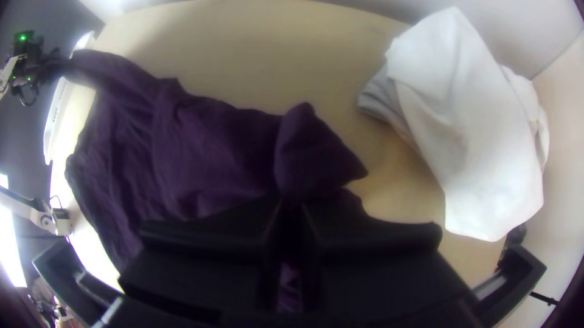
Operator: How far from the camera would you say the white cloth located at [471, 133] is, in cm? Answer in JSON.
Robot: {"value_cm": 15.9}
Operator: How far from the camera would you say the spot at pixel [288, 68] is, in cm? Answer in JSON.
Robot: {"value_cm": 27.5}
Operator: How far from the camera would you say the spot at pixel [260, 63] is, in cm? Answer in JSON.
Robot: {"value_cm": 28.3}
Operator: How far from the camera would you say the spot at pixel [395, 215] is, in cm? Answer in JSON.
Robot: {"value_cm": 21.4}
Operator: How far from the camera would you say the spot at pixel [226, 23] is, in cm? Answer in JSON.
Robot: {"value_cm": 31.4}
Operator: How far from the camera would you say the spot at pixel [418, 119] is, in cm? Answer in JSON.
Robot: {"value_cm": 19.0}
